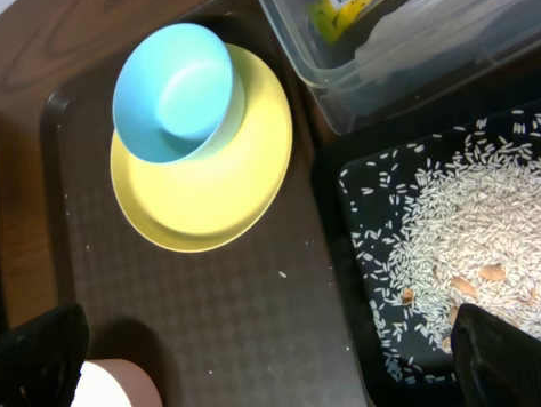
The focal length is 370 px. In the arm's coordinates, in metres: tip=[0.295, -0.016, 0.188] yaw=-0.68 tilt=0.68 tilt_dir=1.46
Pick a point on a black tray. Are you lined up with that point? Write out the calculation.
Black tray: pixel (457, 110)
Going straight down, the gripper lands at: (370, 278)
Gap right in the picture ≈ 0.062 m
Gap up in the picture ≈ 0.117 m
Picture right, in the arm's axes = (cos(yaw), sin(yaw)) = (cos(-0.68), sin(-0.68)) = (0.778, -0.629)
Picture up, in the arm's axes = (-sin(yaw), cos(yaw)) = (0.629, 0.778)
Move = gap right * picture right + gap up * picture up = 0.062 * (0.778, -0.629) + 0.117 * (0.629, 0.778) = (0.122, 0.052) m
Target = tip + move = (0.295, -0.016) + (0.122, 0.052) = (0.417, 0.036) m
Length of the move = sqrt(0.122^2 + 0.052^2) = 0.133 m
Lined up (within 0.02 m)? 0.133 >= 0.02, so no
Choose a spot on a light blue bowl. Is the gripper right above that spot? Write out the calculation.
Light blue bowl: pixel (178, 94)
Going straight down, the gripper lands at: (370, 278)
Gap right in the picture ≈ -0.170 m
Gap up in the picture ≈ 0.164 m
Picture right, in the arm's axes = (cos(yaw), sin(yaw)) = (cos(-0.68), sin(-0.68)) = (0.778, -0.629)
Picture up, in the arm's axes = (-sin(yaw), cos(yaw)) = (0.629, 0.778)
Move = gap right * picture right + gap up * picture up = -0.170 * (0.778, -0.629) + 0.164 * (0.629, 0.778) = (-0.029, 0.235) m
Target = tip + move = (0.295, -0.016) + (-0.029, 0.235) = (0.266, 0.219) m
Length of the move = sqrt((-0.029)^2 + 0.235^2) = 0.237 m
Lined up (within 0.02 m)? 0.237 >= 0.02, so no
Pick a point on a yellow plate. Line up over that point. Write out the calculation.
Yellow plate: pixel (193, 202)
Going straight down, the gripper lands at: (370, 278)
Gap right in the picture ≈ -0.152 m
Gap up in the picture ≈ 0.061 m
Picture right, in the arm's axes = (cos(yaw), sin(yaw)) = (cos(-0.68), sin(-0.68)) = (0.778, -0.629)
Picture up, in the arm's axes = (-sin(yaw), cos(yaw)) = (0.629, 0.778)
Move = gap right * picture right + gap up * picture up = -0.152 * (0.778, -0.629) + 0.061 * (0.629, 0.778) = (-0.080, 0.143) m
Target = tip + move = (0.295, -0.016) + (-0.080, 0.143) = (0.215, 0.127) m
Length of the move = sqrt((-0.080)^2 + 0.143^2) = 0.164 m
Already lined up (within 0.02 m)? 0.164 >= 0.02, so no
